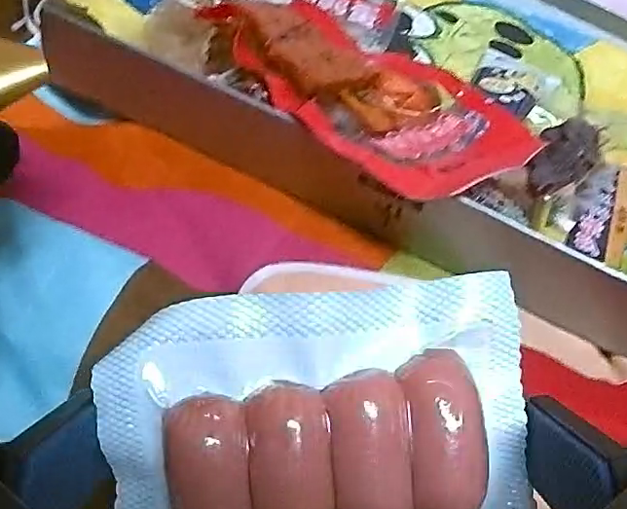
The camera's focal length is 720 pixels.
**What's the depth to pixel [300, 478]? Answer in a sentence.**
Pixel [300, 478] appears at a camera distance of 0.120m.

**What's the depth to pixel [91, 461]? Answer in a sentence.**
Pixel [91, 461] appears at a camera distance of 0.119m.

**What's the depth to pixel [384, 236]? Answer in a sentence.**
Pixel [384, 236] appears at a camera distance of 0.247m.

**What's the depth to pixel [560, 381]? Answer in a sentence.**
Pixel [560, 381] appears at a camera distance of 0.202m.

